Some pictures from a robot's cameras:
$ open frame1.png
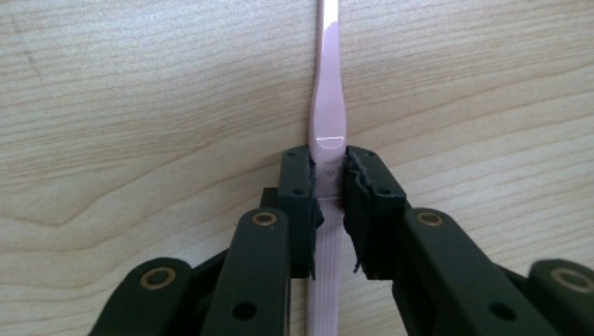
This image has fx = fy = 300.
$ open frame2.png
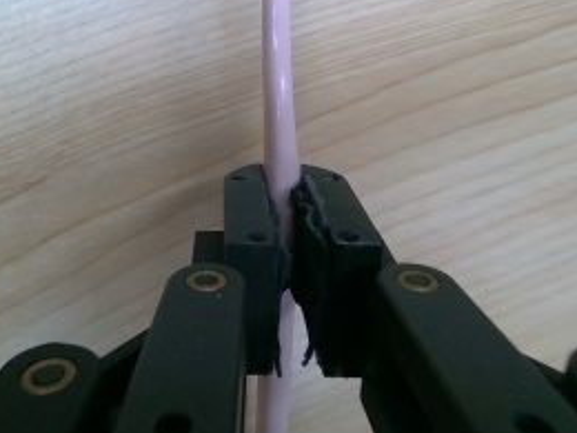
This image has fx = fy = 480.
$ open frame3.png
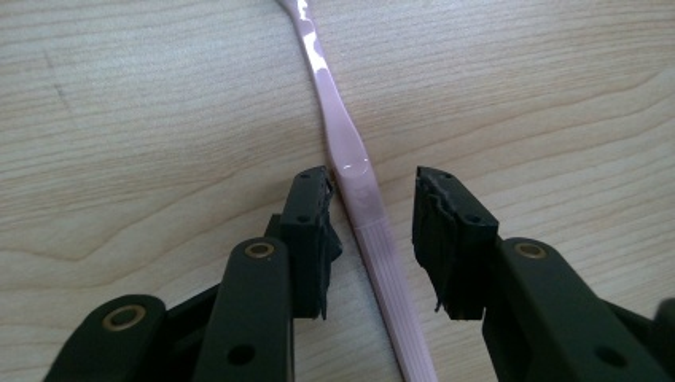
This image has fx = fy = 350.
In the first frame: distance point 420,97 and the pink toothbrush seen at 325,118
0.039 meters
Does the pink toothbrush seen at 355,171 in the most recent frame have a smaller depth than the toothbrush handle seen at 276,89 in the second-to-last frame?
no
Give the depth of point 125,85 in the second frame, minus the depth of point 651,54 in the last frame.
-0.021 meters
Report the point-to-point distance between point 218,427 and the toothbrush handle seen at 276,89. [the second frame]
0.064 meters
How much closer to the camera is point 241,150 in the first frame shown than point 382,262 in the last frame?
0.021 meters
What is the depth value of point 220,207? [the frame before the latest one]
0.124 meters
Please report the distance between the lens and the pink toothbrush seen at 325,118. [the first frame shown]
0.091 meters
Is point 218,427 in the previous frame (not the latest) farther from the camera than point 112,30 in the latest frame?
no
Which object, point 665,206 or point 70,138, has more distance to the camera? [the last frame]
point 665,206
